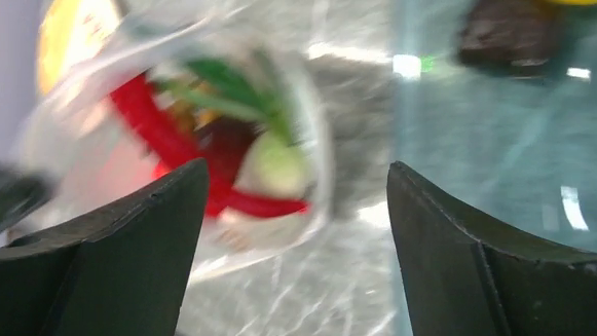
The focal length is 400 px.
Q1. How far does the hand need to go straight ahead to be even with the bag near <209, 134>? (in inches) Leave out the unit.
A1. 3.2

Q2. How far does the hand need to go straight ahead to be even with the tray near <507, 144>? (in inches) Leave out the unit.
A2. 3.3

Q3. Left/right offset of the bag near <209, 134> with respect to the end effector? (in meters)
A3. left 0.061

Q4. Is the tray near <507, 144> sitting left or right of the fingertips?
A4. right

